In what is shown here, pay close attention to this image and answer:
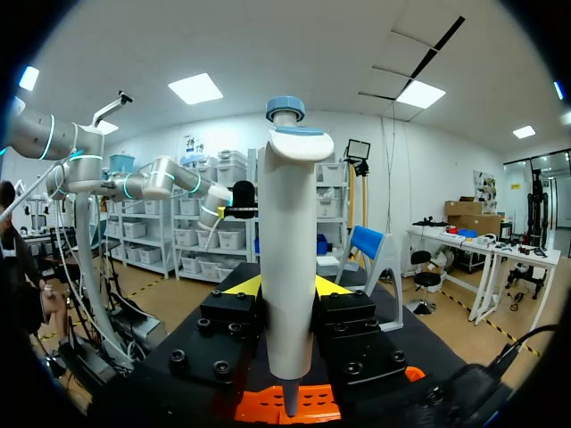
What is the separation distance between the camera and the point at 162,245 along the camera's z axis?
2.270m

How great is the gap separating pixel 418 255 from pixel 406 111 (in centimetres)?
226.7

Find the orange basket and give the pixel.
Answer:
(312,409)

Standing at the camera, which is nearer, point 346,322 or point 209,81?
point 346,322

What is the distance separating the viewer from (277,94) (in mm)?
2257

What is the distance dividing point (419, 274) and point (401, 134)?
7.603 feet

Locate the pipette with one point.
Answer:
(287,251)

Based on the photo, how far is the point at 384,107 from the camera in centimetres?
235.9

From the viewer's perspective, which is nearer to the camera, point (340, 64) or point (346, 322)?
point (346, 322)

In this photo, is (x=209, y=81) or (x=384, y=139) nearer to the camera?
(x=209, y=81)

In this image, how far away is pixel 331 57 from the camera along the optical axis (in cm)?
145.9

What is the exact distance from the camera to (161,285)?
2010 millimetres

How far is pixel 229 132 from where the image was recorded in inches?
109.71

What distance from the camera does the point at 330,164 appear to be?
2183mm

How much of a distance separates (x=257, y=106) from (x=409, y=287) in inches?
135.64

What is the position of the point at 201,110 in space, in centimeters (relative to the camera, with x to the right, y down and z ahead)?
(-142.1, -158.2, 249.4)

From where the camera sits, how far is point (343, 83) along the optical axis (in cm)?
192.3

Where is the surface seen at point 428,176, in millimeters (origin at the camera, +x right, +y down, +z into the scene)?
(2461, -570, 2631)

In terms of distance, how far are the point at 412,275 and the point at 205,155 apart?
3882mm
